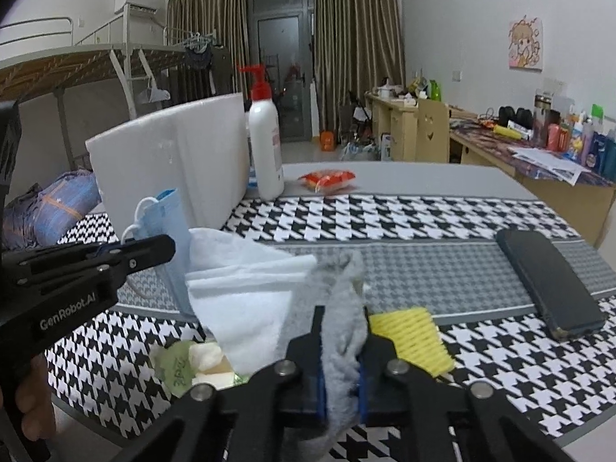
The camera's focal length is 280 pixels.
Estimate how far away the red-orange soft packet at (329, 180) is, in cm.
42.6
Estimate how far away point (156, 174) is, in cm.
24.1
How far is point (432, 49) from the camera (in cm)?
211.4
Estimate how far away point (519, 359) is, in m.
0.162
